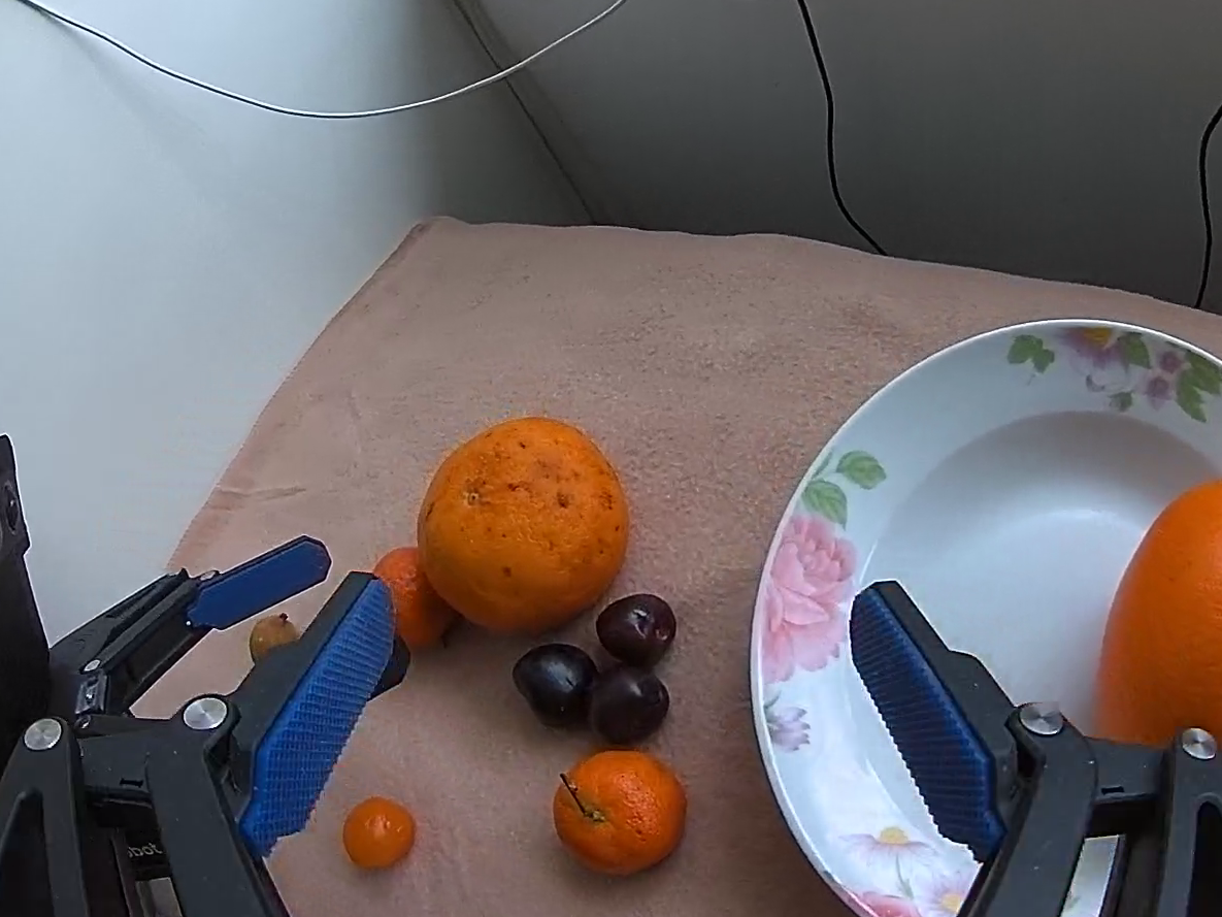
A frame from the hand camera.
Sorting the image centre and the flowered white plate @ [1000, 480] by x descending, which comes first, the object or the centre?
the object
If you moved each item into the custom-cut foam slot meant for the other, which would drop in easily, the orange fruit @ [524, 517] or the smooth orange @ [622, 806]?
the smooth orange
